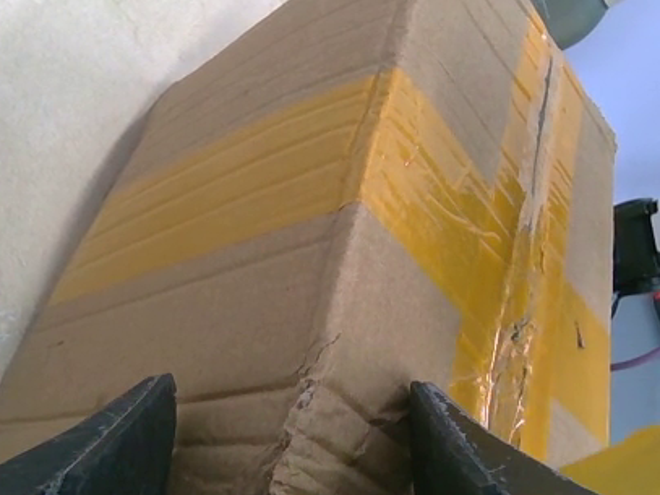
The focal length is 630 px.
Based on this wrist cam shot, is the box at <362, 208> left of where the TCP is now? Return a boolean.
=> false
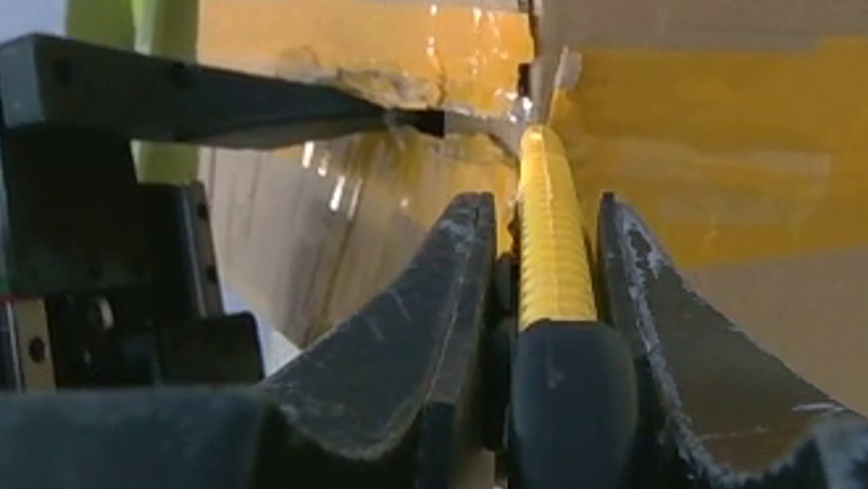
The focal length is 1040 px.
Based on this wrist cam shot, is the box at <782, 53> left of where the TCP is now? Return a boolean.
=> false
